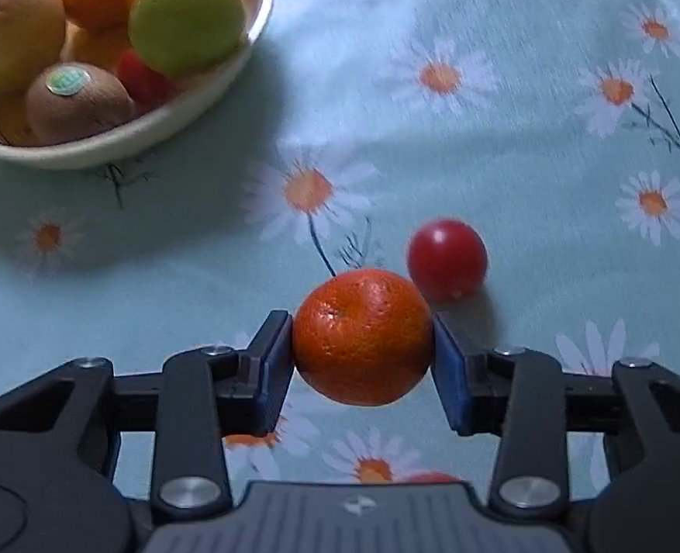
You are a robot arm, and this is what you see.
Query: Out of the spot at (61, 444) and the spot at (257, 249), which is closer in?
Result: spot at (61, 444)
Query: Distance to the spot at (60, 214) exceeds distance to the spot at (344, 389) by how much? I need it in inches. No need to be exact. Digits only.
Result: 5
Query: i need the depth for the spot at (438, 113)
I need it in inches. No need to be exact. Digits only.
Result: 11
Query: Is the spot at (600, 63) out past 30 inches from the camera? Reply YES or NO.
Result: NO.
